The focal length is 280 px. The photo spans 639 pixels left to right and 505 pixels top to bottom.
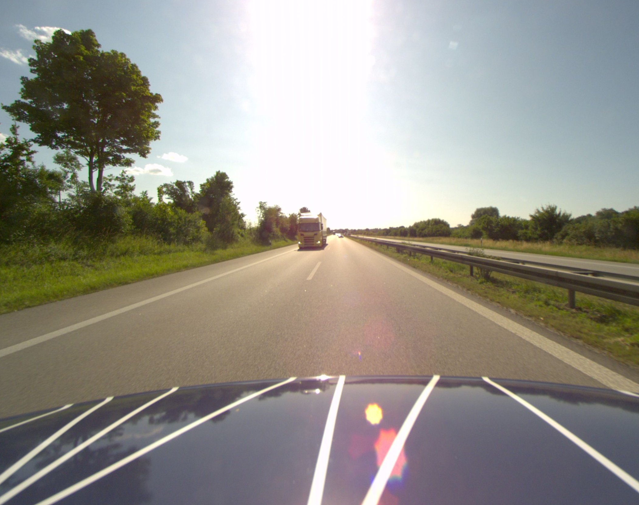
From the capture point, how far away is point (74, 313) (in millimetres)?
7033

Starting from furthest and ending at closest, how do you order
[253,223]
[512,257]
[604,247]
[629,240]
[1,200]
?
1. [253,223]
2. [604,247]
3. [629,240]
4. [512,257]
5. [1,200]

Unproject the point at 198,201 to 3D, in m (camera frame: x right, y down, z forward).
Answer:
(-12.68, -5.49, 30.54)

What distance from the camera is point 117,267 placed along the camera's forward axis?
14122 mm

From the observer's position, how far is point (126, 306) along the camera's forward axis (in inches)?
292

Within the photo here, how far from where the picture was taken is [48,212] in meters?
14.0

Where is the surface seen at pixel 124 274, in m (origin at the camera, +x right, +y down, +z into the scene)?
(-8.64, 0.92, 13.35)

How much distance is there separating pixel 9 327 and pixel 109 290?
3659 mm

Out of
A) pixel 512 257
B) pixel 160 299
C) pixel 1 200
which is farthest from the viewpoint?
pixel 512 257

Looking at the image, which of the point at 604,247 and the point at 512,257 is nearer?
the point at 512,257

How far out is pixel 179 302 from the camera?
770 centimetres

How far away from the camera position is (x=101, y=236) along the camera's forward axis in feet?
51.0

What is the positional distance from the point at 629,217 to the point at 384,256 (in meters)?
23.1

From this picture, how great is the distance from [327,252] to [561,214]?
104 feet

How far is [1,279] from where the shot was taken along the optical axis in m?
9.66

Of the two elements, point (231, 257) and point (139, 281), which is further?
point (231, 257)

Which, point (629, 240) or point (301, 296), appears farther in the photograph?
point (629, 240)

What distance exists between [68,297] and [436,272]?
11.6 m

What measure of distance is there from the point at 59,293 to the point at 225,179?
29.6m

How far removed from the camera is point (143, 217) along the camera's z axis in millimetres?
18890

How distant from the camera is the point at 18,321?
652 cm

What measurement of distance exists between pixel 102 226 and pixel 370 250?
58.6 feet

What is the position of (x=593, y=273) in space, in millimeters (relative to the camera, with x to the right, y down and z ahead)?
(10742, 837, 10070)
